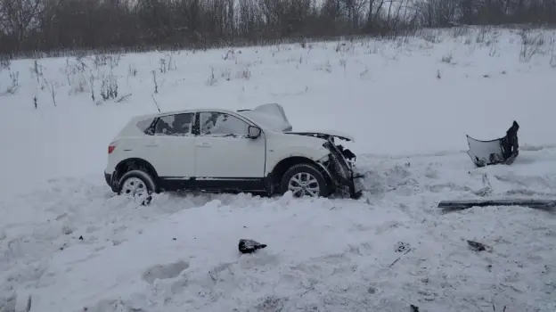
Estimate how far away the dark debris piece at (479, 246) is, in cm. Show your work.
Opposite edges: (466, 242), (489, 248)
True size ≈ 25.2 cm
Apparent size = sqrt((489 - 466)^2 + (248 - 242)^2) = 24 px
Focal length ≈ 450 px
Distance from the camera = focal length * true size / apparent size = 450 * 25.2 / 24 = 472.5 cm
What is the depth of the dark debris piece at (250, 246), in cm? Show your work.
Opposite edges: (238, 244), (266, 245)
True size ≈ 31.3 cm
Apparent size = sqrt((266 - 238)^2 + (245 - 244)^2) = 28 px
Distance from the camera = focal length * true size / apparent size = 450 * 31.3 / 28 = 503.0 cm
